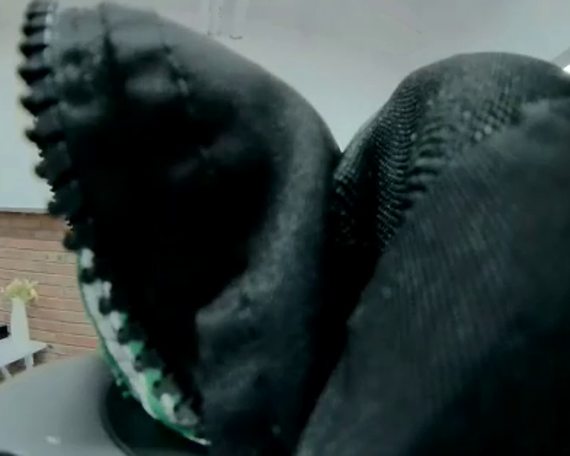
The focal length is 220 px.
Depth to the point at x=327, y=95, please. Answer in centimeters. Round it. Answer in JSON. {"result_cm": 137}
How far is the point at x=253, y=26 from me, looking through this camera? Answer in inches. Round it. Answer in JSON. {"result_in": 50}
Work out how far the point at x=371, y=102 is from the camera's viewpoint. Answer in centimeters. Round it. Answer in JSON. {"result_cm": 152}
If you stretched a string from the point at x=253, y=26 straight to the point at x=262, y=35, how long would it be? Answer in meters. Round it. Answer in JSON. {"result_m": 0.12}
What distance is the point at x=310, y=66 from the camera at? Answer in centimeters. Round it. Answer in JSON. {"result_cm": 137}
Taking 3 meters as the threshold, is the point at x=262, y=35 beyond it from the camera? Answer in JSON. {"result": false}
